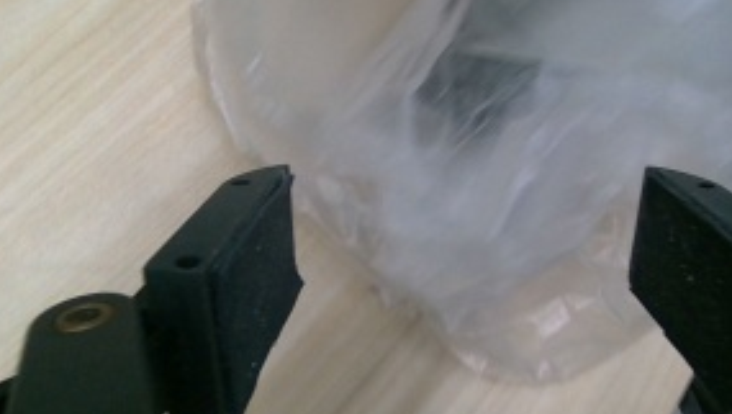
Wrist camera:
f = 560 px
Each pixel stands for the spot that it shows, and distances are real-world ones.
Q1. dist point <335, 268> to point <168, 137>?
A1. 65 mm

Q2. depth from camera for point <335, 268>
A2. 171 mm

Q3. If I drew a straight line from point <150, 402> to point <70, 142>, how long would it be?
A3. 135 mm

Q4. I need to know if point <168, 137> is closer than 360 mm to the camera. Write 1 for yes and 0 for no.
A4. 1

